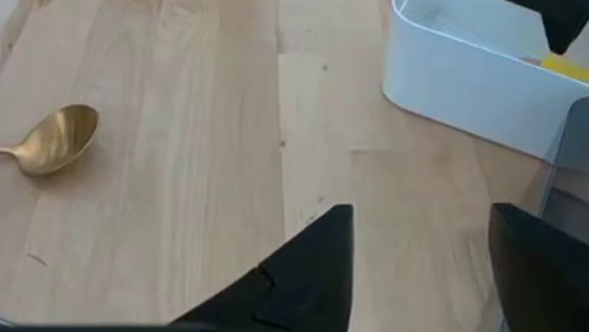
The vector from the surface at (191,264) to the surface at (409,98) has a length of 7.2 inches.
Looking through the camera, the surface at (309,126) is about 13.8 inches away.
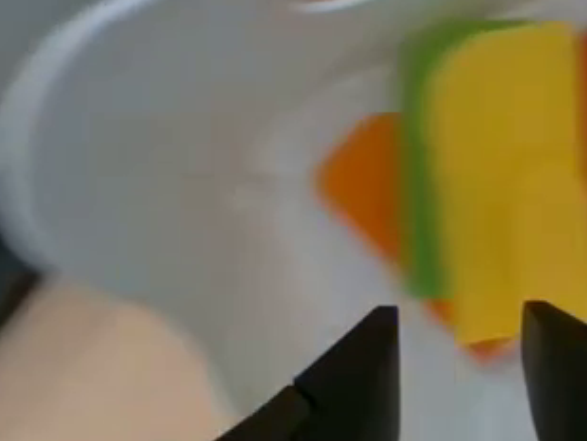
The vector from the surface at (473,128) to the surface at (67,299) has a length of 4.7 inches.
Looking through the camera, the surface at (409,432) is about 6.4 inches away.
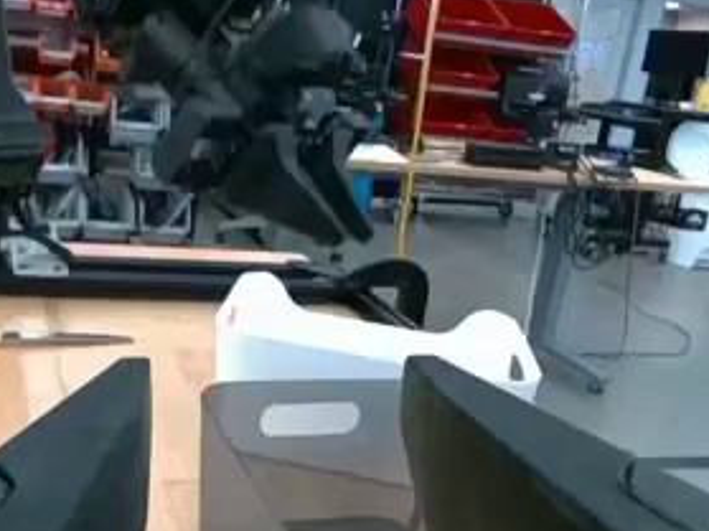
The vector from the surface at (456,260) to the surface at (616,128) has a length of 38.6 inches.
Looking through the camera, the surface at (456,260) is about 162.9 inches away.
